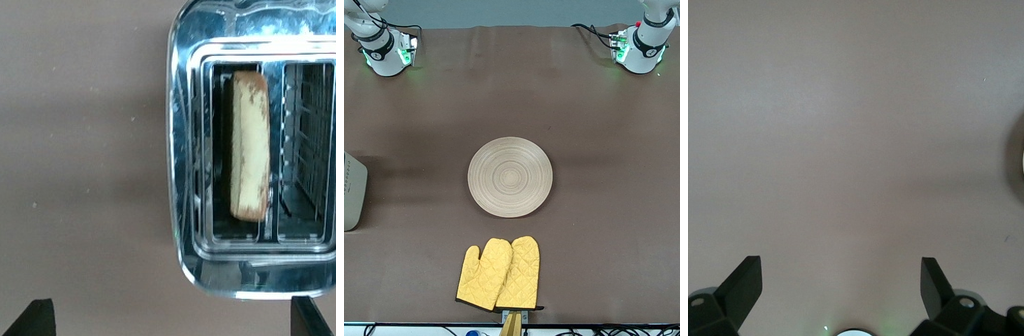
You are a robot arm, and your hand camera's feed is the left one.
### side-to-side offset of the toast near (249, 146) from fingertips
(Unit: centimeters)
Around 4.4 cm right.

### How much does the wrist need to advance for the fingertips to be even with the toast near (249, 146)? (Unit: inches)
Estimated 4.0 in.

